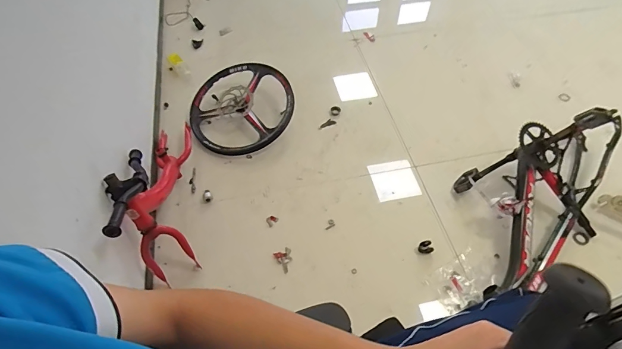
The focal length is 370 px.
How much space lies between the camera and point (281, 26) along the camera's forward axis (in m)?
1.79

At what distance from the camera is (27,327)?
0.22 metres

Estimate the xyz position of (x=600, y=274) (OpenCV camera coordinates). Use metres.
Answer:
(0.880, 0.305, 1.135)

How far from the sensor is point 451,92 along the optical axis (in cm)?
161.7

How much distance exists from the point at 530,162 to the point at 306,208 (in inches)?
28.57

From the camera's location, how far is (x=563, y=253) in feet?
3.86

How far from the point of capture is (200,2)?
82.32 inches

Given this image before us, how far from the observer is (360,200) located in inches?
50.39

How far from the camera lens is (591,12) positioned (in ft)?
6.66

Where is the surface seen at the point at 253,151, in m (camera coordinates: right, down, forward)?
(-0.218, -0.088, 1.400)

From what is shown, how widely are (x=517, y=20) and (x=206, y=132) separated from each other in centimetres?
172.5

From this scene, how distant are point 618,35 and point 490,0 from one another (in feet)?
2.16

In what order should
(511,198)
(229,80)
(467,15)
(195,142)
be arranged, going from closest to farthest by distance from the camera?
(511,198)
(195,142)
(229,80)
(467,15)

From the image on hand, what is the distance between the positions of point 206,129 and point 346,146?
1.825ft

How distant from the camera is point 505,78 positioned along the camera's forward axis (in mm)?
1649

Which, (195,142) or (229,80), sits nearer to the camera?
(195,142)

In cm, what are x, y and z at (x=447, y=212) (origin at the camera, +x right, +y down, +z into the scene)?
(45.9, 12.7, 125.4)

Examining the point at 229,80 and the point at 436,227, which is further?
the point at 229,80

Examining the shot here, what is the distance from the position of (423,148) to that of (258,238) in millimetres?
714

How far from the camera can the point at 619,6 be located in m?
2.08

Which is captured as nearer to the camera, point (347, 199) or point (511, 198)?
point (511, 198)

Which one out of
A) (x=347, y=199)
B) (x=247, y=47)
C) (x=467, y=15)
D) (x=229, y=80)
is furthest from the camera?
(x=467, y=15)

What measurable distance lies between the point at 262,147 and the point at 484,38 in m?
1.26
